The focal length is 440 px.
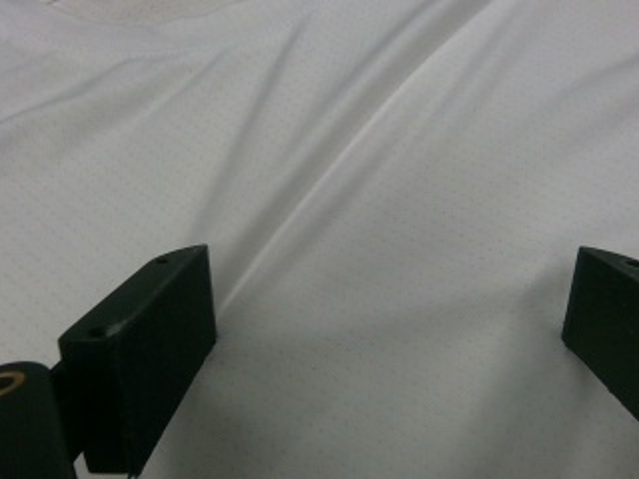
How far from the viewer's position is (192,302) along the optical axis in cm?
9.0

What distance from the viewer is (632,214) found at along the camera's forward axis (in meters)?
0.13

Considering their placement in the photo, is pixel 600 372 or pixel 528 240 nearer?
pixel 600 372

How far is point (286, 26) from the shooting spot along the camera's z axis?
163mm

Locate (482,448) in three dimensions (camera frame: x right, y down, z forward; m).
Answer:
(0.044, 0.057, 0.114)

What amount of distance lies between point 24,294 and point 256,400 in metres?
0.07

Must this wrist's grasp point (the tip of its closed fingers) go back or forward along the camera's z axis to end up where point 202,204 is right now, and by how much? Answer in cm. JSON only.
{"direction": "forward", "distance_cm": 2.8}

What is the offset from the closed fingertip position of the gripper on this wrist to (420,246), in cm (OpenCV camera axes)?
(1.3, -0.5, 2.0)

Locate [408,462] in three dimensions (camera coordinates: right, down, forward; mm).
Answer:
(24, 59, 113)

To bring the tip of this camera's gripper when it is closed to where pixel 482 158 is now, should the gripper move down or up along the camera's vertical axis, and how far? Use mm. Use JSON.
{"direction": "up", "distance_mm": 35}

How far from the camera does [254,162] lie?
144 millimetres

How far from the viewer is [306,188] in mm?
139

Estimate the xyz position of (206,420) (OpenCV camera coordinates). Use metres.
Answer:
(-0.031, 0.050, 0.121)

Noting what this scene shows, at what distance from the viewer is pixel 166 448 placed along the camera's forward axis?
11.9 centimetres

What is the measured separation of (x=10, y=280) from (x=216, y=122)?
0.256 feet

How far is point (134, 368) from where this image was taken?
7.0 cm

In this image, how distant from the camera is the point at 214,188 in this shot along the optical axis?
5.58 inches

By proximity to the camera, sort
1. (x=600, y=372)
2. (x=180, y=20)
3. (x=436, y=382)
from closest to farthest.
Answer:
(x=600, y=372), (x=436, y=382), (x=180, y=20)

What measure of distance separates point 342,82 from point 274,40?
1.27 inches

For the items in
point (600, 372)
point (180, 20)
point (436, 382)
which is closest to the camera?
point (600, 372)

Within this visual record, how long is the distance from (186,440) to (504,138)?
0.14m

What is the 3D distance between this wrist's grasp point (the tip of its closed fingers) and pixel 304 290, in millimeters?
30

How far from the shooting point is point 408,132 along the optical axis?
14.5cm

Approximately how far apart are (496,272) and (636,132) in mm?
76

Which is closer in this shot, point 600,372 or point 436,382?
point 600,372

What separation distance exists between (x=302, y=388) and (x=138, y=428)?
0.191 feet

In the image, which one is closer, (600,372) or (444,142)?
(600,372)
